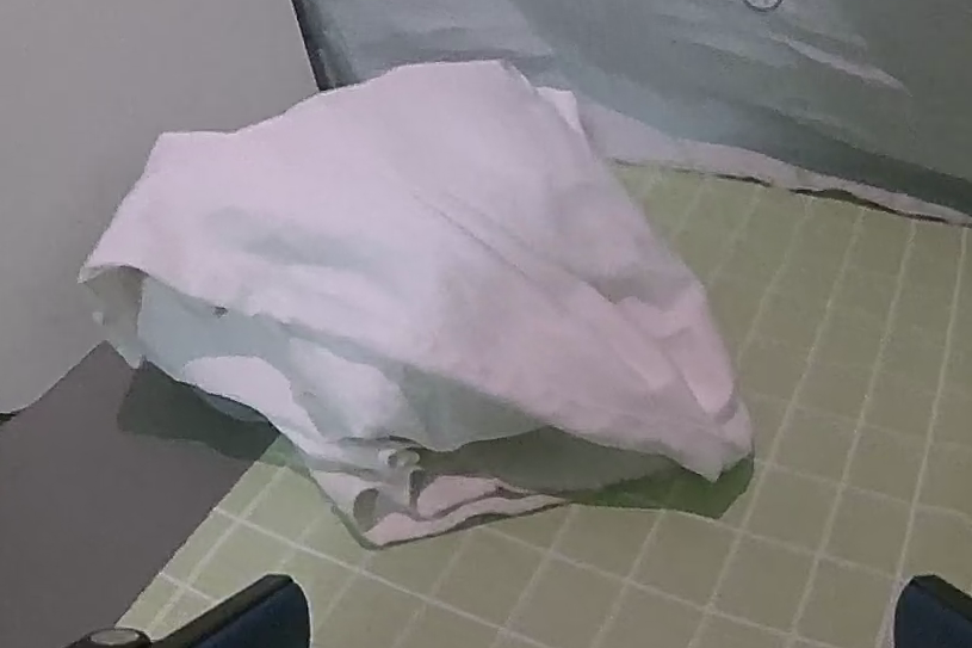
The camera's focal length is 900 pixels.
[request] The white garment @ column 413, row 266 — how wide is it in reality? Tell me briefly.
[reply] 10.7in, roughly.
